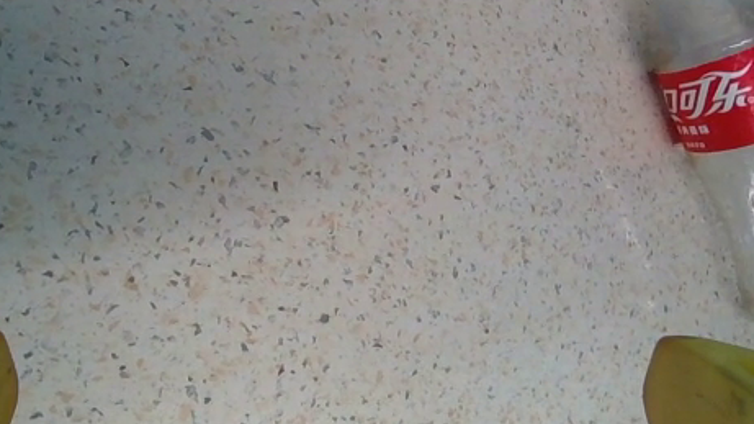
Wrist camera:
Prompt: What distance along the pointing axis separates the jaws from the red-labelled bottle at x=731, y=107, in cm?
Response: The red-labelled bottle at x=731, y=107 is 21.6 cm ahead.

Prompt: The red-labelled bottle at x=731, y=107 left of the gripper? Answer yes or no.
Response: no

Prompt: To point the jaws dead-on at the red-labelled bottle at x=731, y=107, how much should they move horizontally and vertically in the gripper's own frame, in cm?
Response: It's 19.6 cm right and 5.5 cm down in the gripper's frame.

